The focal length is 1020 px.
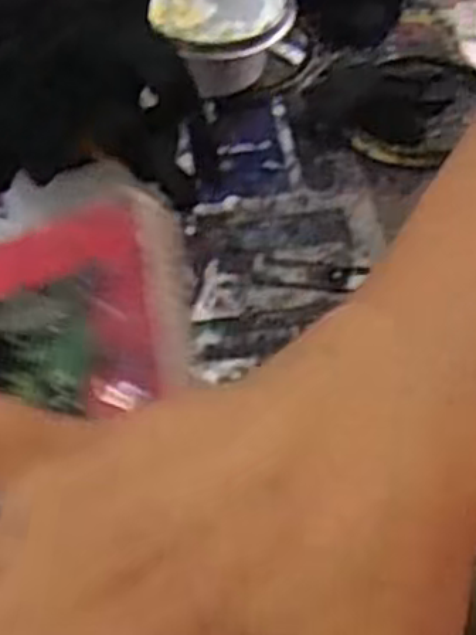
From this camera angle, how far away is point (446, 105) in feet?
2.11

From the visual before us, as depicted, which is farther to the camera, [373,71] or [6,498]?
[373,71]

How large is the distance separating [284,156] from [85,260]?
1.013 feet

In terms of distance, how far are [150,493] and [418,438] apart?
6.0 cm

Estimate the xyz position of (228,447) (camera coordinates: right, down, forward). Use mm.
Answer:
(-2, 27, 226)

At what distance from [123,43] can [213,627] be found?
38.9cm

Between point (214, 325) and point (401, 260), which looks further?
point (214, 325)

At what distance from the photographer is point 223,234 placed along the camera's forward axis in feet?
1.95

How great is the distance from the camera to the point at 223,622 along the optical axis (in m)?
0.20

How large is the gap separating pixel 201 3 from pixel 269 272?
0.660 feet

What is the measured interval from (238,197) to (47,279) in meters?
0.27

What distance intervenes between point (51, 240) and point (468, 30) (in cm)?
182.7

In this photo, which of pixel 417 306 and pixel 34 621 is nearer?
pixel 34 621

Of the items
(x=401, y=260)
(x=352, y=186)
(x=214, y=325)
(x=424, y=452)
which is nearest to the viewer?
(x=424, y=452)

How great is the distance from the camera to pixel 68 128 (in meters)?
0.52

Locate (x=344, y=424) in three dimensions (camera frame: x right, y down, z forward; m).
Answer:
(0.023, 0.023, 0.230)

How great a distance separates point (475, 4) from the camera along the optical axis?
80.22 inches

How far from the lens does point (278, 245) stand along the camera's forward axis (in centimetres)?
58.6

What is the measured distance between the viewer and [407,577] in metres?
0.22

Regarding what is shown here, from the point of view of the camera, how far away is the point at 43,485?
22.0cm

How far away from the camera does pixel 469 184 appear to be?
0.29 m

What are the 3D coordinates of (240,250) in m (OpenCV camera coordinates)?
(0.001, -0.039, 0.584)

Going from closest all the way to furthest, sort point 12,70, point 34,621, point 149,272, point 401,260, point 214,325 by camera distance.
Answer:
point 34,621
point 401,260
point 149,272
point 12,70
point 214,325
